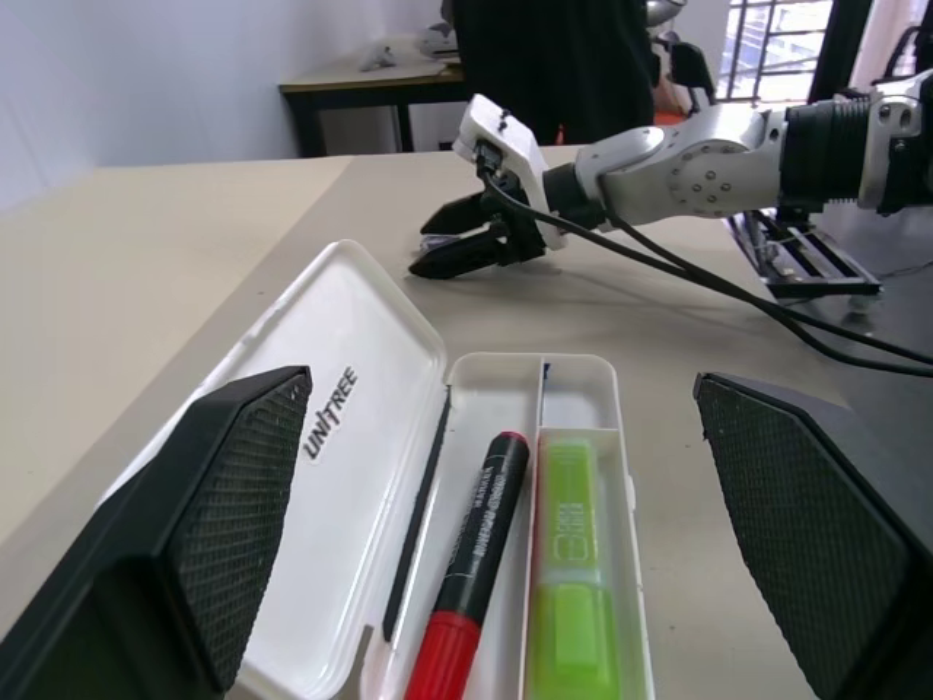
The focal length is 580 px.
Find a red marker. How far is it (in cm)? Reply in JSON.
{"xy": [452, 635], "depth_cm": 18.9}
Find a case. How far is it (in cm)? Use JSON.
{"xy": [397, 438], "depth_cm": 27.6}
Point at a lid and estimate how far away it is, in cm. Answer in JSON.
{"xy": [341, 321], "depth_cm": 27.3}
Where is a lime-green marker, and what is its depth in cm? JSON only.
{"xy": [575, 652], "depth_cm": 18.1}
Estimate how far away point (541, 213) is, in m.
0.385
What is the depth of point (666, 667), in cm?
18.1
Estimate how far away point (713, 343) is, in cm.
32.6
